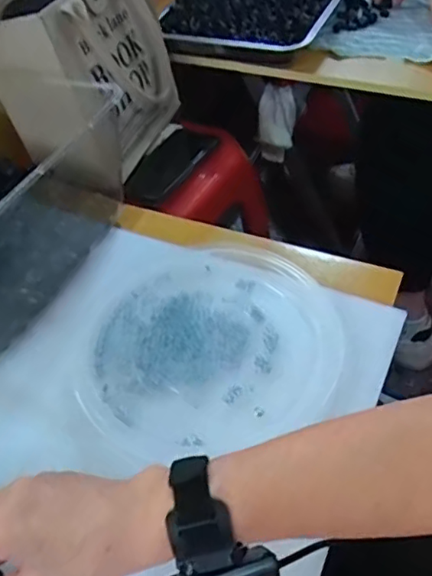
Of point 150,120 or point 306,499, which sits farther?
point 150,120

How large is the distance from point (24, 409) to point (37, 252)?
17.2cm

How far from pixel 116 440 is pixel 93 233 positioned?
270 mm

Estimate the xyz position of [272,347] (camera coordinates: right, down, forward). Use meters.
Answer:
(0.053, 0.055, 0.531)

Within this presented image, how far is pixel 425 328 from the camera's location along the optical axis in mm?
1026

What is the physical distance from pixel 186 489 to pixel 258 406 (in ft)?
0.510

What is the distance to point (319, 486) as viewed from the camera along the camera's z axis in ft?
1.102

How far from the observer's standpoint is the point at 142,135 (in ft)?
2.718

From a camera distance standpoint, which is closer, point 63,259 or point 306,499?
point 306,499

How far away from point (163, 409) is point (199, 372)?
0.048 m

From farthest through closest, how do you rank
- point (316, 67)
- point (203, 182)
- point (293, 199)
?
point (293, 199), point (203, 182), point (316, 67)

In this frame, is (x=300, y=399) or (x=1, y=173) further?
(x=1, y=173)

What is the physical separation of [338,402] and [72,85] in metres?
0.462

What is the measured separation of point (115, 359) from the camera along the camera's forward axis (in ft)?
1.763

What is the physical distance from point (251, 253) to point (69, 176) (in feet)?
0.890

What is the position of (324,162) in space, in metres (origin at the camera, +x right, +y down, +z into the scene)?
(0.230, -0.266, 1.210)

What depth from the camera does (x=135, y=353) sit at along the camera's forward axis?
1.772 feet

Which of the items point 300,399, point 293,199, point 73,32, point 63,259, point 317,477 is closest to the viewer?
point 317,477

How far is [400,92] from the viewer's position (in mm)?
764

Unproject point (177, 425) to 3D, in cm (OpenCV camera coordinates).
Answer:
(-3.3, 11.8, 48.6)

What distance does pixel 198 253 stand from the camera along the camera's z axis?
62.6 cm

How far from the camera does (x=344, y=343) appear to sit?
52.8 cm

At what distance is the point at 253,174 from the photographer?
2.858 ft
